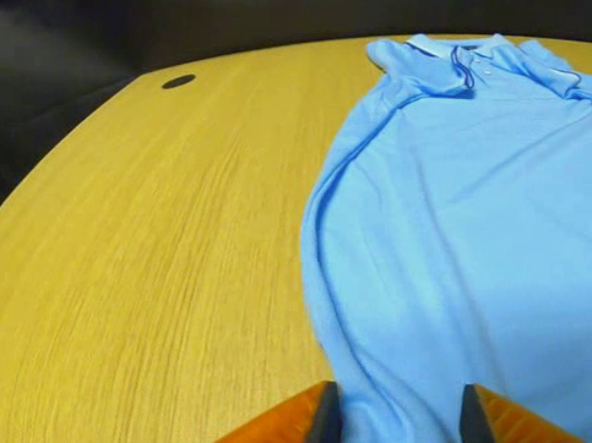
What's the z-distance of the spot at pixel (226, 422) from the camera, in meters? 0.151 m
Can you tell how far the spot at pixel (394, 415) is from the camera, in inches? 5.3 in
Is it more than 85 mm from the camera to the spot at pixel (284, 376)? yep
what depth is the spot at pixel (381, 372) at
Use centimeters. 15.4 cm
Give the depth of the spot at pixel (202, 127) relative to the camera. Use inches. 15.5 in
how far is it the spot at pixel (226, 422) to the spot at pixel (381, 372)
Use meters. 0.075 m
